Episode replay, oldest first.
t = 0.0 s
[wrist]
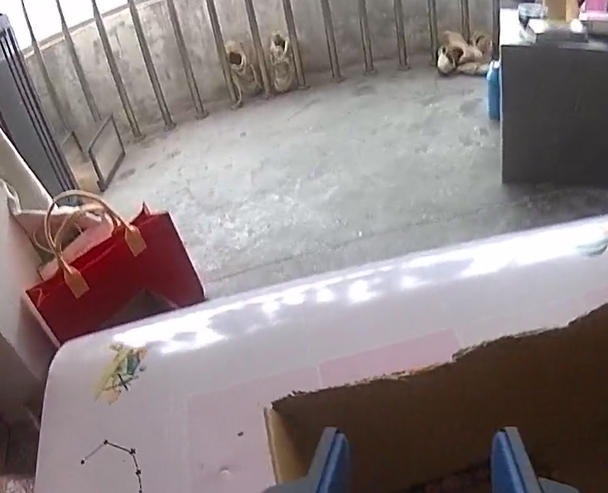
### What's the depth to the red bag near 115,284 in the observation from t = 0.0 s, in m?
approximately 0.96 metres

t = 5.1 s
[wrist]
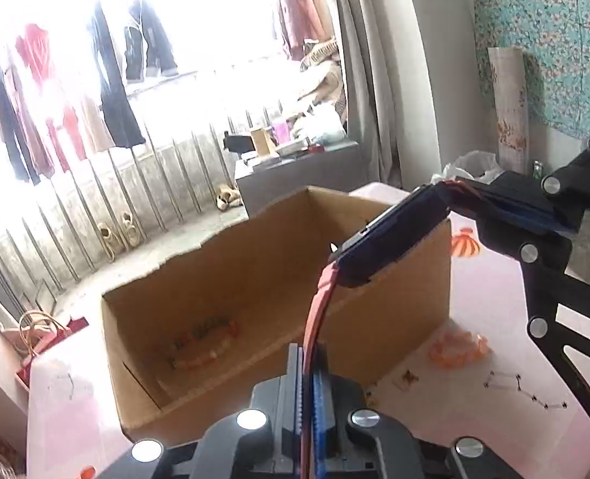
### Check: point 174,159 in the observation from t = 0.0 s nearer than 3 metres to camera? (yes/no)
yes

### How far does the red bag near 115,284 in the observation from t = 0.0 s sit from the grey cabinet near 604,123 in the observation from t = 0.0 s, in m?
approximately 1.13 metres

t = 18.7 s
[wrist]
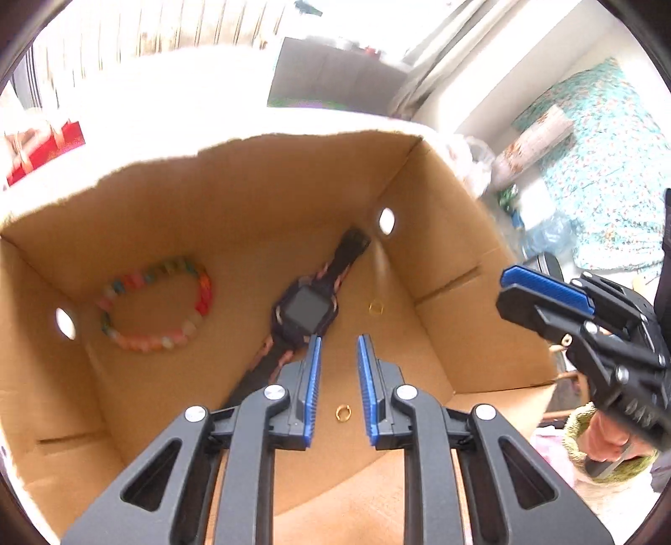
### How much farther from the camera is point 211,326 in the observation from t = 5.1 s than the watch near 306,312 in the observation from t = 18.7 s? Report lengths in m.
0.20 metres

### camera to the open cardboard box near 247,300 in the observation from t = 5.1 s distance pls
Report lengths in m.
approximately 0.40 metres

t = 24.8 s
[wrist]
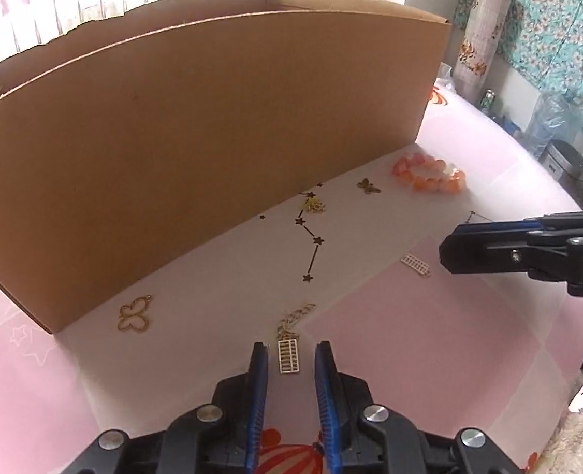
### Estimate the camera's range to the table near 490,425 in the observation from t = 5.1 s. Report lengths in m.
approximately 0.21 metres

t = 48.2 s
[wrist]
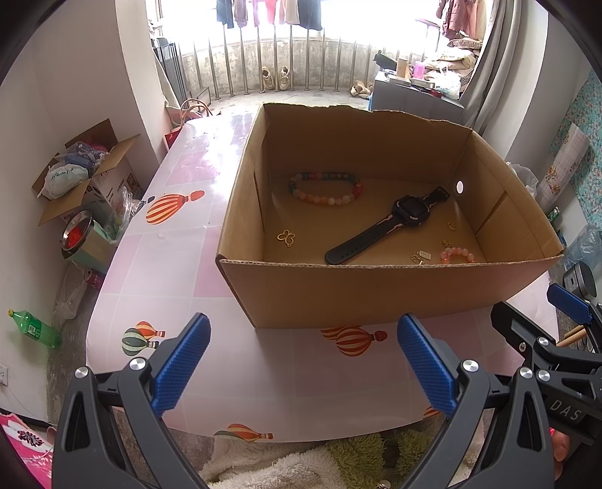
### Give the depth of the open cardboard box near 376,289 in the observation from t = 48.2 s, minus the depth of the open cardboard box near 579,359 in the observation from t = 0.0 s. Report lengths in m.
-0.07 metres

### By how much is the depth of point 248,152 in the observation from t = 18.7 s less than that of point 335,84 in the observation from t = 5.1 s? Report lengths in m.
1.54 metres

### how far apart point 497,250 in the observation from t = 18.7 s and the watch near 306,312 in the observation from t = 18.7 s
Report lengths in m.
approximately 0.14 metres

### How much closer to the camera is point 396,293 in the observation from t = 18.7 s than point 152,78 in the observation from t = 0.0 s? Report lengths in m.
1.59 metres

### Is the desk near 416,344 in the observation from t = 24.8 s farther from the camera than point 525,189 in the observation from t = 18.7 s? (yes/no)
no

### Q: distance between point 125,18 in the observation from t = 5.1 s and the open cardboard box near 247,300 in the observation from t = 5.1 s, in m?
approximately 1.78 metres

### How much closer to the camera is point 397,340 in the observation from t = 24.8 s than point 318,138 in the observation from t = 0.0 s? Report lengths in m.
1.50 metres

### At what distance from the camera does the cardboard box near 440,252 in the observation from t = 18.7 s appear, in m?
approximately 0.18 metres

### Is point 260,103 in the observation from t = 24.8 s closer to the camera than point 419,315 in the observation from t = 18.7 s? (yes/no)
yes

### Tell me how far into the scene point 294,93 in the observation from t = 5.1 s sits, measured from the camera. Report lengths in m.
approximately 1.81 metres

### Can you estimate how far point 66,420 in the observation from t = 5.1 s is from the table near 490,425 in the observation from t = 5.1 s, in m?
approximately 0.48 metres

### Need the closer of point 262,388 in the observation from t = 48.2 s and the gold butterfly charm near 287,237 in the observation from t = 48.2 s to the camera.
point 262,388 in the observation from t = 48.2 s

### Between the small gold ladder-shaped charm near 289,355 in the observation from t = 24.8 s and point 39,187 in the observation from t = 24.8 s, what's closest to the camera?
point 39,187 in the observation from t = 24.8 s

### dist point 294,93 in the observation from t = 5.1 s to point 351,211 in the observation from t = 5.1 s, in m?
approximately 1.67 metres

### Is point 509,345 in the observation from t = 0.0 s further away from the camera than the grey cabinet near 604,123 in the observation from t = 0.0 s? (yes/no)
no

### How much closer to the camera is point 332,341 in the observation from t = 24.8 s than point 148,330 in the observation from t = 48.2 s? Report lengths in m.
0.06 metres

